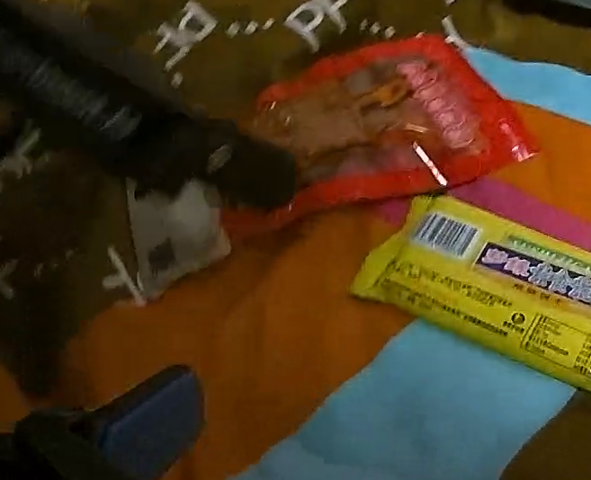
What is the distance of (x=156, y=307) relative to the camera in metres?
0.23

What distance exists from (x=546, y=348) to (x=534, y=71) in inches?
5.81

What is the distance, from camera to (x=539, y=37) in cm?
31.5

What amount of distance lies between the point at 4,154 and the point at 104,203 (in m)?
0.06

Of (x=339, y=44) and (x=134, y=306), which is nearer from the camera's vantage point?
(x=134, y=306)

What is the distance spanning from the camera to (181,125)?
0.14 metres

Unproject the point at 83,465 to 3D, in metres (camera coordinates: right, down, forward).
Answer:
(-0.028, 0.028, 0.079)

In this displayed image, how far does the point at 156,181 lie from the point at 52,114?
0.084 ft

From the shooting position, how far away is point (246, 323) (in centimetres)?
23.0

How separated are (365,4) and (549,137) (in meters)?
0.11

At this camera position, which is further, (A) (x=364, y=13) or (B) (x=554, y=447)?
(A) (x=364, y=13)

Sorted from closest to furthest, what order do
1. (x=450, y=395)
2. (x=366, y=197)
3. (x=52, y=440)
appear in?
(x=52, y=440), (x=450, y=395), (x=366, y=197)

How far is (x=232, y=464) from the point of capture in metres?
0.20

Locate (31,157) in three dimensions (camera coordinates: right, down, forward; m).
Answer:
(-0.115, -0.034, 0.270)

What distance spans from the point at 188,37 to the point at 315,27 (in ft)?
0.20

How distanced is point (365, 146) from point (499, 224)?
0.193ft

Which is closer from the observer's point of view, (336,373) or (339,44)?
(336,373)

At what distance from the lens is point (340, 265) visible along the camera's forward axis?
246 mm

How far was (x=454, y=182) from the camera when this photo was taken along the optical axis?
25.6 centimetres

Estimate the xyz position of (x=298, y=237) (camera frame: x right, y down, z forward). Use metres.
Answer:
(0.001, -0.001, 0.255)

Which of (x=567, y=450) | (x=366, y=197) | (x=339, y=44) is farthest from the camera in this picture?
(x=339, y=44)

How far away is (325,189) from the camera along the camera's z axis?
25.2cm

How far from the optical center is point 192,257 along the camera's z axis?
0.763 ft
